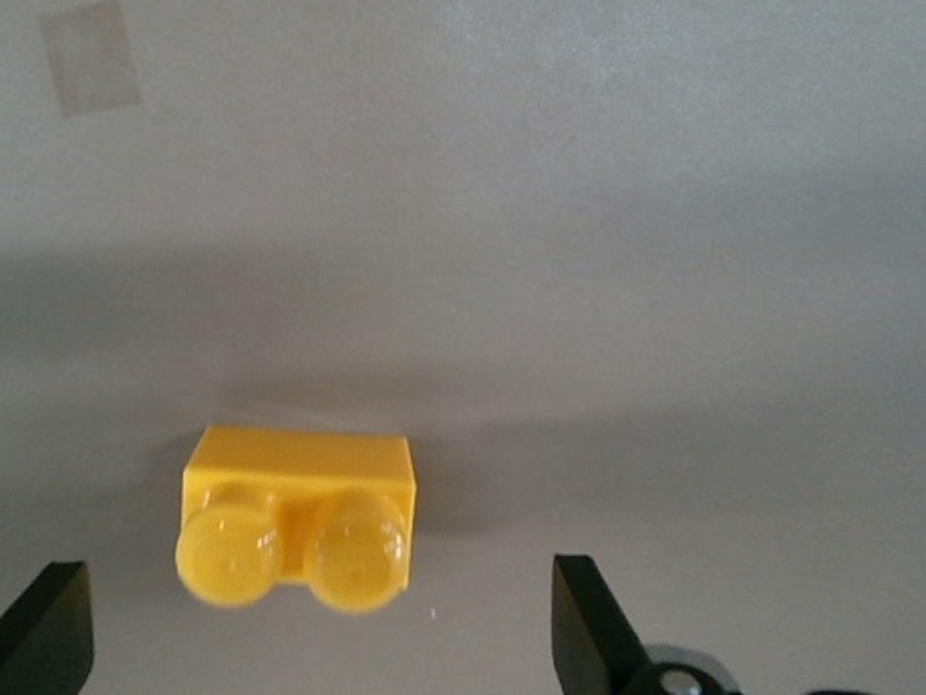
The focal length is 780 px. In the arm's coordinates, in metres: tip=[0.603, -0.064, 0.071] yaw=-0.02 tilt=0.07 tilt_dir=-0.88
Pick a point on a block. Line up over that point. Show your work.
Block: at (280, 506)
Where the gripper would land: (328, 490)
Gap right in the image ~ -0.013 m
Gap up in the image ~ -0.003 m
Image right, in the arm's axes = (cos(yaw), sin(yaw)) = (cos(-0.02), sin(-0.02)) = (1.000, -0.020)
Image up, in the arm's axes = (-sin(yaw), cos(yaw)) = (0.020, 1.000)
Move = gap right * image right + gap up * image up = -0.013 * (1.000, -0.020) + (-0.003) * (0.020, 1.000) = (-0.013, -0.003) m
Target = tip + move = (0.603, -0.064) + (-0.013, -0.003) = (0.590, -0.067) m
Distance to move = sqrt((-0.013)**2 + (-0.003)**2) = 0.013 m
Lined up before the move (within 0.02 m)? 0.013 < 0.02, so yes
